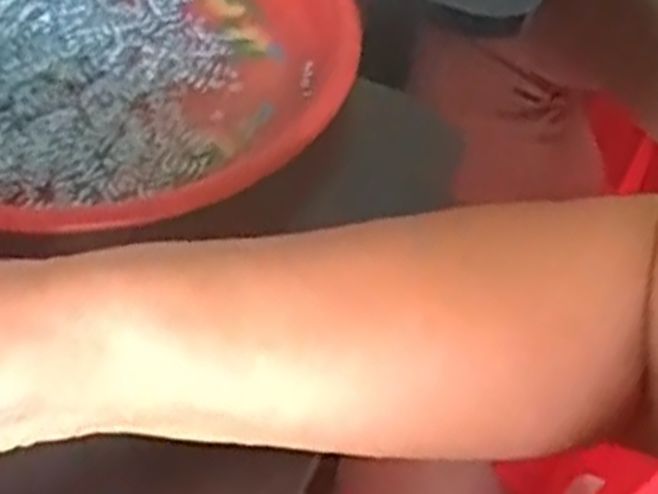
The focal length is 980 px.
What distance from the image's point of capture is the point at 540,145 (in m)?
0.911

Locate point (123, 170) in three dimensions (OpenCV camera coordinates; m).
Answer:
(-0.084, -0.031, 0.398)

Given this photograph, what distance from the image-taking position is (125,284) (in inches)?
10.59

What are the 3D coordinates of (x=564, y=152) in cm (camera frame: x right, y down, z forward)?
(22.1, -8.9, 91.8)

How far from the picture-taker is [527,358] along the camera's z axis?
1.020ft

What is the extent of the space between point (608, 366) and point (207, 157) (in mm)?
185

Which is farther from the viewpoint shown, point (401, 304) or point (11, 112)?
point (11, 112)

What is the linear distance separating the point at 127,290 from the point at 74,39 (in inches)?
8.01

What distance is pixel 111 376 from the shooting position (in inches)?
10.55

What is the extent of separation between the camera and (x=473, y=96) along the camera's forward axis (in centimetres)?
86.7

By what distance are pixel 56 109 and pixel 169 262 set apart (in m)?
0.157

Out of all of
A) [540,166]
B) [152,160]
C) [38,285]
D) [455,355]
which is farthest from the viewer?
[540,166]

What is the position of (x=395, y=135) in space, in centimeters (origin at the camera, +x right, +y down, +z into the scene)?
(3.5, -5.9, 51.6)

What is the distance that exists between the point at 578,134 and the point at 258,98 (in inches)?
21.68

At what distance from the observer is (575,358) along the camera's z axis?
313mm

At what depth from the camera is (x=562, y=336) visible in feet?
1.025

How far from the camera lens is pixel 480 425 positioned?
0.321m

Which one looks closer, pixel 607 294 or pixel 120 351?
pixel 120 351

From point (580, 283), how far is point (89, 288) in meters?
0.155

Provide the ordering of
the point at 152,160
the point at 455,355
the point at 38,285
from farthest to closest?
1. the point at 152,160
2. the point at 455,355
3. the point at 38,285

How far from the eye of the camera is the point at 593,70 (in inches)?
33.64

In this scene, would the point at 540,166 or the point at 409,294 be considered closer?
the point at 409,294

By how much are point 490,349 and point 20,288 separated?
14.3 centimetres
